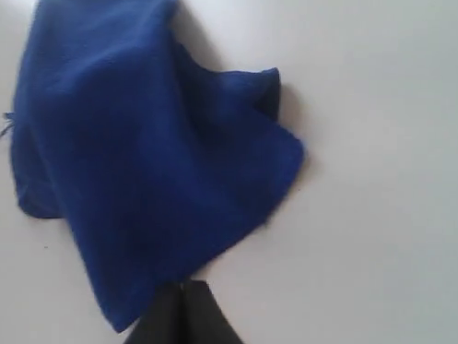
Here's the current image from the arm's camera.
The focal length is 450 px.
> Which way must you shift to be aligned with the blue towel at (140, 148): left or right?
Left.
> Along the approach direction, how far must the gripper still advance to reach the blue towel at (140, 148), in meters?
0.147m.
